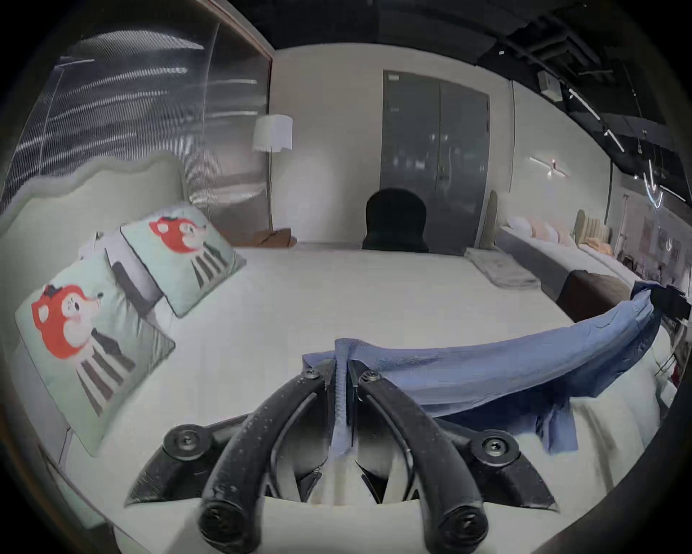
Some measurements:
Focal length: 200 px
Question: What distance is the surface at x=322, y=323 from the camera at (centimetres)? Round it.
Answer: about 53 centimetres

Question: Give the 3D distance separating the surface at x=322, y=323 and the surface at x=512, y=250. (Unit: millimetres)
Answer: about 2396 millimetres

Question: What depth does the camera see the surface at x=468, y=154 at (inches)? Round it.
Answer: about 78 inches

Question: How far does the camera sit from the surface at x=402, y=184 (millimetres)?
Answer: about 2225 millimetres

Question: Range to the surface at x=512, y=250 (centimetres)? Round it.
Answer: about 183 centimetres

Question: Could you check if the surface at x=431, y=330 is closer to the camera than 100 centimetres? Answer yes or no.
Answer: yes

